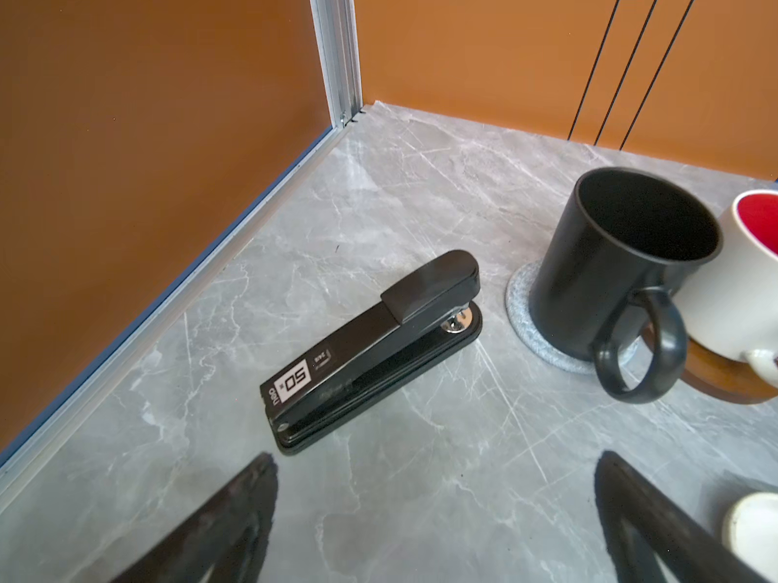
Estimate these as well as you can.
Prompt: How long is the black stapler from one end to the other? Answer in a sentence.
Response: It's 5.5 in long.

Prompt: how far away is the black stapler at x=425, y=321 from the grey spiral coaster at x=525, y=275
Tell me briefly.
Response: Looks like 4.8 in.

Prompt: Of the black stapler and the grey spiral coaster, which lies nearer to the camera? Answer in a sentence.
Response: The black stapler is closest.

